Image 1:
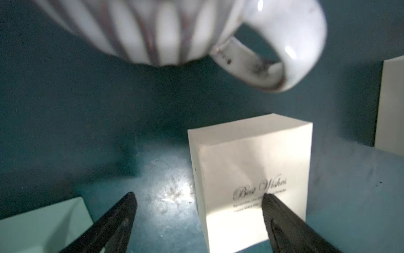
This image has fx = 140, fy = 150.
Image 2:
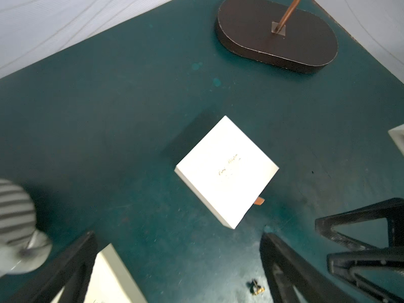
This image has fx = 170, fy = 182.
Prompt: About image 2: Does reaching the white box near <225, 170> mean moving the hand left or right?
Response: right

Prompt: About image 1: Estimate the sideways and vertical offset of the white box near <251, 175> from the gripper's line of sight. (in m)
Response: right: 0.031, up: 0.022

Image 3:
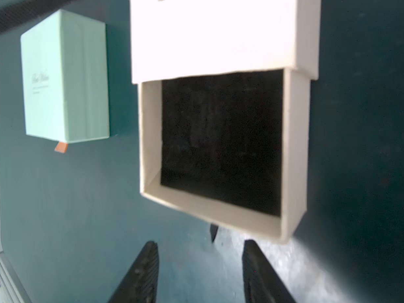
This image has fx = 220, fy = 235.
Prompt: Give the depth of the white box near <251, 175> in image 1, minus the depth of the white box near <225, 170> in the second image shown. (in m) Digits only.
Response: -0.111

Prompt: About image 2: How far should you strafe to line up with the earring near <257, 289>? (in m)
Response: right: 0.090

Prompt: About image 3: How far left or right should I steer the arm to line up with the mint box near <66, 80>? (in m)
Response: left: 0.101

